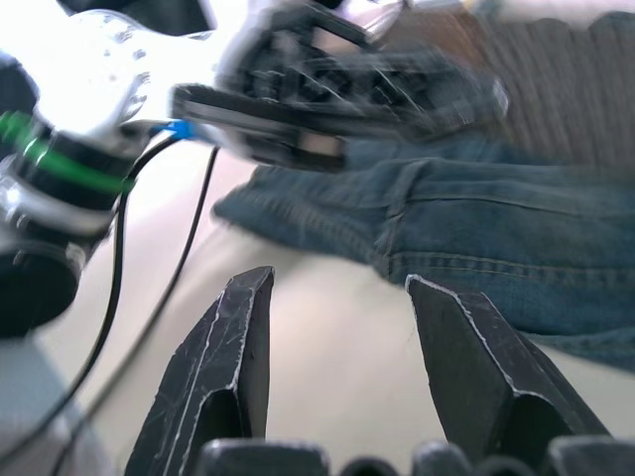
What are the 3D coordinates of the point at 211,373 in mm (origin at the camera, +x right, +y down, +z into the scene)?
(-17, 22, 61)

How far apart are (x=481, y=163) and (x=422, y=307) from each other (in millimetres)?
251

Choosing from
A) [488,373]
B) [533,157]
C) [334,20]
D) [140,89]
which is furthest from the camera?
[533,157]

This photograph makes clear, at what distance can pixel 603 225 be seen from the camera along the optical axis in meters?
0.23

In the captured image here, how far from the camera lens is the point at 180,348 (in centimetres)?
6.7

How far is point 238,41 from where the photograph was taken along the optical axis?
16.6 cm

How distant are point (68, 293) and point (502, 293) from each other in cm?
27.1

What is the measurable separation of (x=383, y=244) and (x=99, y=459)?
0.24m

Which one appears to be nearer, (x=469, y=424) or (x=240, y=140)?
(x=469, y=424)

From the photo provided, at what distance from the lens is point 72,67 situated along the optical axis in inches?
8.23

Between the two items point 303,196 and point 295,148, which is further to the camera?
point 303,196

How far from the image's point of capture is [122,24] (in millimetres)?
207

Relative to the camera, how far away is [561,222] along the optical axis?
0.795 ft

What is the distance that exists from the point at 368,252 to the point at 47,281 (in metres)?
0.21

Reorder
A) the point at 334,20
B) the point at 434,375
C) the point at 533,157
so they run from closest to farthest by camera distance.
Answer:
the point at 434,375 → the point at 334,20 → the point at 533,157

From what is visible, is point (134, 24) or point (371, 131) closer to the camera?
point (371, 131)

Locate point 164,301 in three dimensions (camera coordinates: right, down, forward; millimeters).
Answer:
(-134, 58, 338)

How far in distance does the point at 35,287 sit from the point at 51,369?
0.14 metres

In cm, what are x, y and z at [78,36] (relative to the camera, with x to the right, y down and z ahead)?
(-12.9, -10.7, 20.7)

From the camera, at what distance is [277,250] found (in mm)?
342

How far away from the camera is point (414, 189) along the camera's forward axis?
0.32 metres

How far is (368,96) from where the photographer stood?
147 millimetres

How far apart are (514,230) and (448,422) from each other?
0.21 metres
